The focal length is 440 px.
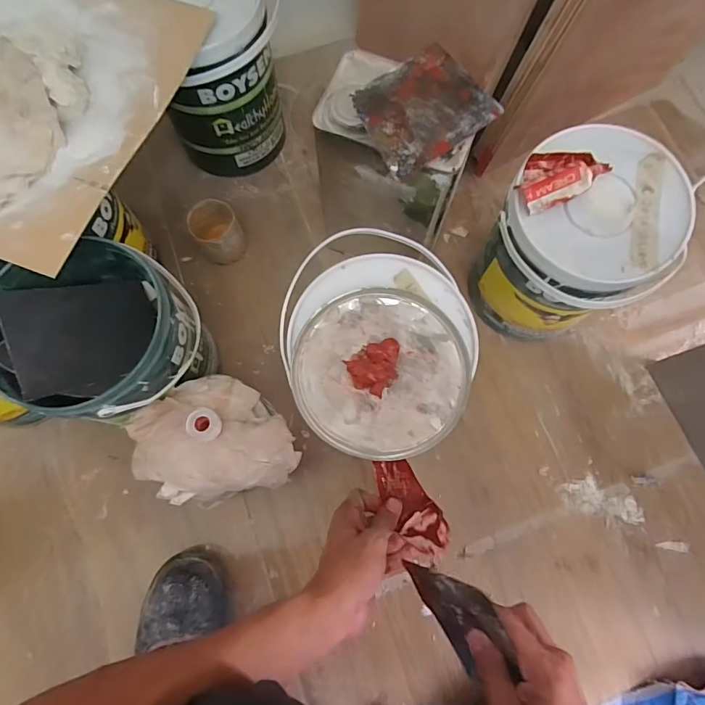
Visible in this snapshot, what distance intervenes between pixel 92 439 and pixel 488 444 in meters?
0.517

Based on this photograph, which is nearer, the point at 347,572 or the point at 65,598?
the point at 347,572

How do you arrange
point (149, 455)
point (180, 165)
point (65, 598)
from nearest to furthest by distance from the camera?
point (149, 455) → point (65, 598) → point (180, 165)

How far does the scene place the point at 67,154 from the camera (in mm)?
448

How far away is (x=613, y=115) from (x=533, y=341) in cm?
42.0

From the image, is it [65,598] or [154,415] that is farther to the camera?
[65,598]

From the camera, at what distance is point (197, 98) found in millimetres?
541

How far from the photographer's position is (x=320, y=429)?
0.362 metres

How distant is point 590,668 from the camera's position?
519 millimetres

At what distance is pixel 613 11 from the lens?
460 millimetres

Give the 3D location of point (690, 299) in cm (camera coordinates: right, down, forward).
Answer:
(49.0, -7.7, 63.9)

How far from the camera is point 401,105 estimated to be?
1.361ft

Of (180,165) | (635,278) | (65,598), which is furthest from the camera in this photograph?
(180,165)

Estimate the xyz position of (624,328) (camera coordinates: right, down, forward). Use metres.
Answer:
(0.387, -0.035, 0.625)

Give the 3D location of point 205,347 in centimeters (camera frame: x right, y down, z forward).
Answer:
(-17.8, -0.6, 53.3)

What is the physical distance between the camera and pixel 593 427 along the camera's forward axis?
1.929 ft

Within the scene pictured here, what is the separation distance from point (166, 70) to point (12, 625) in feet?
2.141

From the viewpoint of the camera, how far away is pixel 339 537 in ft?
1.310

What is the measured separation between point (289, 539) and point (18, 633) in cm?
32.6

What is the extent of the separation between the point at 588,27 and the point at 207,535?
711 mm

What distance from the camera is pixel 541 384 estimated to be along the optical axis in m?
0.601

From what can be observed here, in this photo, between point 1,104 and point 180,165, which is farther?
point 180,165

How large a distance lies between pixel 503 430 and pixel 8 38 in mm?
689
